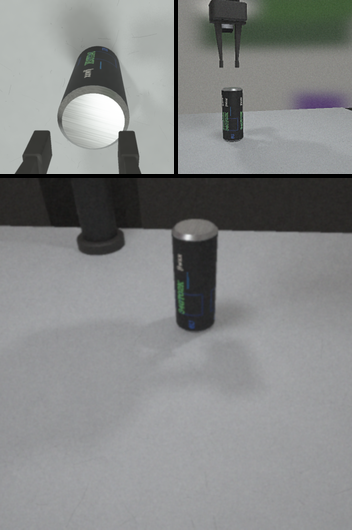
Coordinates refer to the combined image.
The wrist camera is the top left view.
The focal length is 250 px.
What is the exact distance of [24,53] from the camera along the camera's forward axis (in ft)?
0.99

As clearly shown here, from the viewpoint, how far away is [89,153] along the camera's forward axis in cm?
35.1

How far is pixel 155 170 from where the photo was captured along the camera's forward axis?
0.35 meters

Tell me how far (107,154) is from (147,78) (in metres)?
0.12

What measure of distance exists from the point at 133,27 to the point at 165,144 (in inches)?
6.65

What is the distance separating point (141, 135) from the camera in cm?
33.4

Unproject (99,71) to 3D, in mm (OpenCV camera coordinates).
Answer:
(11, -13, 200)

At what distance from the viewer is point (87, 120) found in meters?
0.18

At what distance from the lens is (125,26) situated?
281mm

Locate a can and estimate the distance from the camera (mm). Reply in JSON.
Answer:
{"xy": [94, 101], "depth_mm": 171}

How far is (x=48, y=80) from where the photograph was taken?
313mm

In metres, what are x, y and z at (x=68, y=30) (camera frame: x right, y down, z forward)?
(-0.022, -0.066, 0.287)

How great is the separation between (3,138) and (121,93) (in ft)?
0.75

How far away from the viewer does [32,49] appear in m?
0.30
